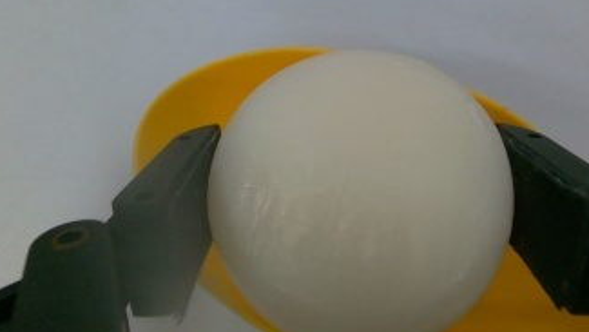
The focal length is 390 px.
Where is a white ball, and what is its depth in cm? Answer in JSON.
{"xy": [361, 184], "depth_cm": 7.3}
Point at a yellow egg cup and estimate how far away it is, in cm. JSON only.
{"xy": [513, 314], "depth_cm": 9.0}
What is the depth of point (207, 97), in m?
0.121
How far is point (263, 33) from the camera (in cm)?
18.8
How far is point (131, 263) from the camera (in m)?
0.067
